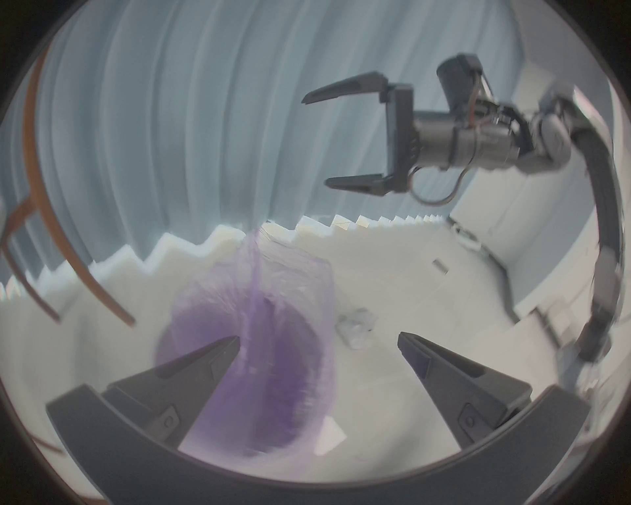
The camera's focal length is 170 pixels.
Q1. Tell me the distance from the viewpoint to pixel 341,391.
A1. 34.4 cm.

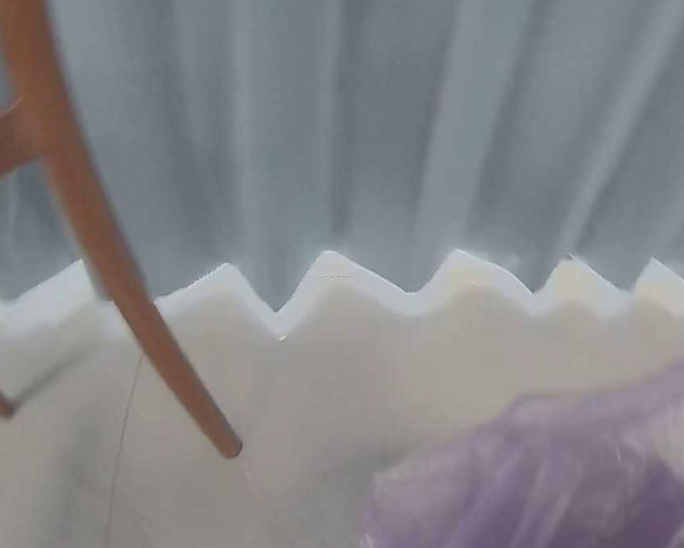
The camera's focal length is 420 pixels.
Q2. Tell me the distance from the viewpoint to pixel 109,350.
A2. 57.9 cm.

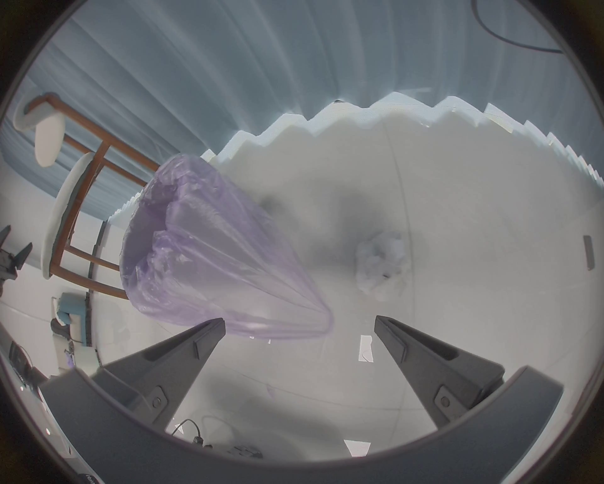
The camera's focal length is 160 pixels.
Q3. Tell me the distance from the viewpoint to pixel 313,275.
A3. 31.0 cm.

